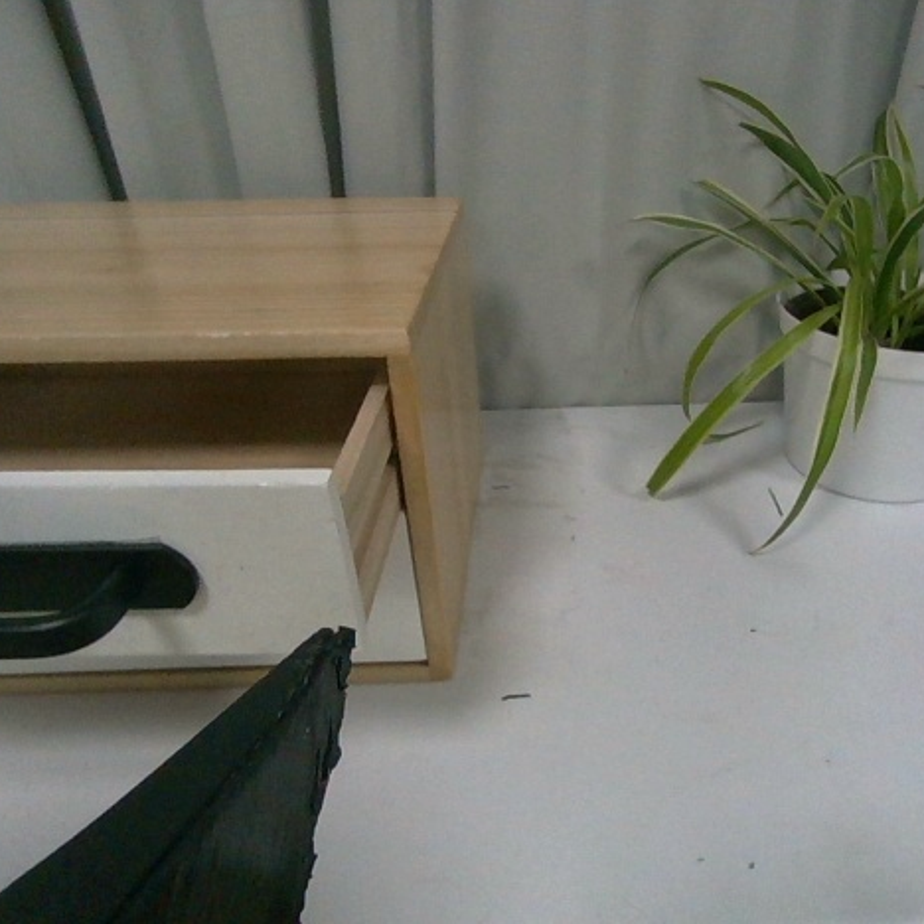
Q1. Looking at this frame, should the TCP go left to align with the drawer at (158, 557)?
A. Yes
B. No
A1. A.

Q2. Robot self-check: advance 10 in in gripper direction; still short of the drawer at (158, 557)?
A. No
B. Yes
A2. A.

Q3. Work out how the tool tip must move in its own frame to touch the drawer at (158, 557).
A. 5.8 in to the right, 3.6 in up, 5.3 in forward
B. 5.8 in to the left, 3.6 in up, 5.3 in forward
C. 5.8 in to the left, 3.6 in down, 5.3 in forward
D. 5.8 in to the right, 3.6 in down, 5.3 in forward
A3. C.

